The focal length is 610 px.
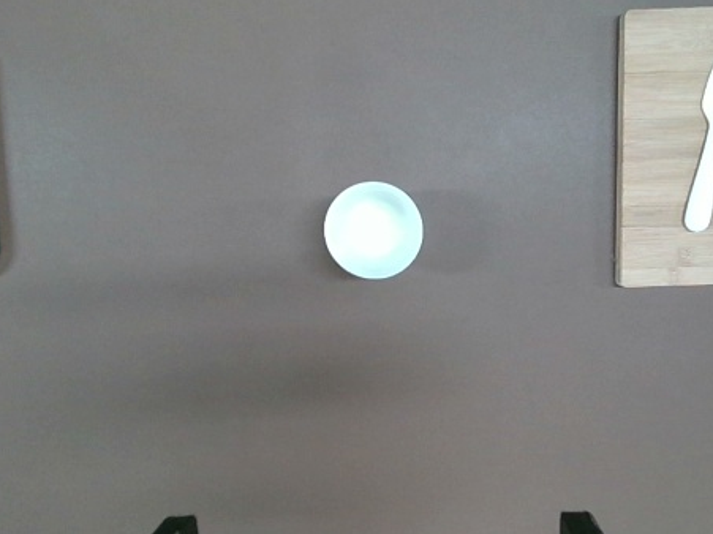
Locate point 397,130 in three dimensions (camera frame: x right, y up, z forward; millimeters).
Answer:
(37, 121, 550)

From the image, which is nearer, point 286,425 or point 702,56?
point 702,56

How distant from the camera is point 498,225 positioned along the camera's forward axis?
1.803 ft

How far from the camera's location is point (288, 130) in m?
0.559

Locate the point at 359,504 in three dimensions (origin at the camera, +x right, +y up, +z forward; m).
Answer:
(0.003, -0.234, 0.591)

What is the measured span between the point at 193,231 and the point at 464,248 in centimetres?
24.7

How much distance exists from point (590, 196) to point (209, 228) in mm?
347

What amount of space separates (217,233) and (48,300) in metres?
0.174

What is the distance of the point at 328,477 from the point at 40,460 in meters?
0.282

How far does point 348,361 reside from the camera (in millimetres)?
577

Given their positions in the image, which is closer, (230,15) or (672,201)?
(672,201)

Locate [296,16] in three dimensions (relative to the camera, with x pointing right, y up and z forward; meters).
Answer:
(-0.051, 0.216, 0.547)

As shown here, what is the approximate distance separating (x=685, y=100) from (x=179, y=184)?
45.2 centimetres

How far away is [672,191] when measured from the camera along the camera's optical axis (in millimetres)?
517

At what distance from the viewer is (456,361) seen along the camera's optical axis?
0.567 m

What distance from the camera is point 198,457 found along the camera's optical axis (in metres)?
0.602

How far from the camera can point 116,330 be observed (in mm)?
595

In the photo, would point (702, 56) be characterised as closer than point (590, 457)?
Yes

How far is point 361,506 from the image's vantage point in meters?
0.591

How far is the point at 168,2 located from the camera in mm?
557

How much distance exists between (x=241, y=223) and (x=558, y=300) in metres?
0.300
